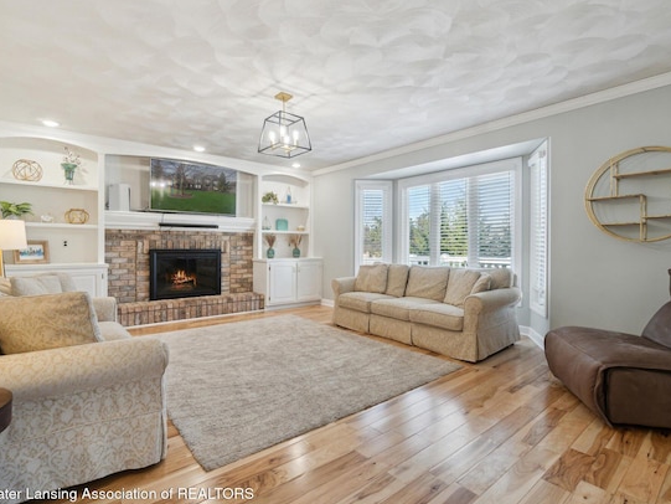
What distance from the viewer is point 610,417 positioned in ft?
7.44

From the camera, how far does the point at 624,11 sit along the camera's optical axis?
226 centimetres

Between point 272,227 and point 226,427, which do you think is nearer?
point 226,427

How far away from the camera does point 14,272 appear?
13.5 ft

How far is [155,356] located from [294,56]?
2.33 m

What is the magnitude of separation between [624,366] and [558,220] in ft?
6.19

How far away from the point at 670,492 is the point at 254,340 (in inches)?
139

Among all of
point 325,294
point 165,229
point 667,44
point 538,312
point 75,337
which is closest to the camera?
point 75,337

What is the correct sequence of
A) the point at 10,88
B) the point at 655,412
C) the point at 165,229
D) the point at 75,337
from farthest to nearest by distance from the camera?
the point at 165,229 → the point at 10,88 → the point at 655,412 → the point at 75,337

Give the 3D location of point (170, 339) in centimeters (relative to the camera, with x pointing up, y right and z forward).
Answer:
(-104, -197, 418)

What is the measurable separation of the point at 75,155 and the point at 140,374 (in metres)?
4.58

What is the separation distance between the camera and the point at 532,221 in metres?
4.38

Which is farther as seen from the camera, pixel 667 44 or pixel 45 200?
pixel 45 200

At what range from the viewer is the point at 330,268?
6.65 m

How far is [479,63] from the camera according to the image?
2.87 metres

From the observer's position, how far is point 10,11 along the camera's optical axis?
221cm

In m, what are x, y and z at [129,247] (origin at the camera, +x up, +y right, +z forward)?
(0.07, -3.09, 5.23)

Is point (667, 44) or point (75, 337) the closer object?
point (75, 337)

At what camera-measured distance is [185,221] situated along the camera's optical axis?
18.4ft

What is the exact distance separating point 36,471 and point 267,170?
5480 mm

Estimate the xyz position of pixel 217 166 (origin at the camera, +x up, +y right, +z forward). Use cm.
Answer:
(143, -198, 590)

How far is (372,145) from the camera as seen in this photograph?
5262 millimetres

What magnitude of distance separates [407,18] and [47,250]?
16.7 ft
